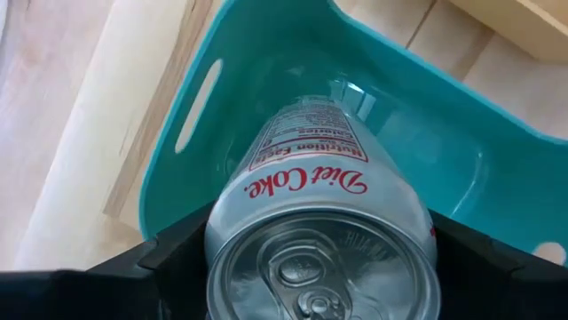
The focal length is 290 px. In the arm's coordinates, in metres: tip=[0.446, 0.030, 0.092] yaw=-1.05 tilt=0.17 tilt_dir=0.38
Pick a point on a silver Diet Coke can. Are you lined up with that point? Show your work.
Silver Diet Coke can: pixel (324, 223)
Going straight down, the gripper lands at: (313, 213)
Error right in the image ≈ -0.002 m
Error up in the image ≈ 0.014 m (as if seen from straight overhead; perspective puts the point's pixel below the landing spot)
Image right, in the arm's axes = (cos(yaw), sin(yaw)) = (cos(-1.05), sin(-1.05)) = (0.498, -0.867)
Image up, in the arm's axes = (-sin(yaw), cos(yaw)) = (0.867, 0.498)
Move = error right × image right + error up × image up = -0.002 × (0.498, -0.867) + 0.014 × (0.867, 0.498) = (0.011, 0.009) m
New position = tip + move = (0.446, 0.030) + (0.011, 0.009) = (0.457, 0.039) m
Distance to move = √(0.011² + 0.009²) = 0.014 m
Lined up (within 0.02 m)? 0.014 < 0.02, so yes
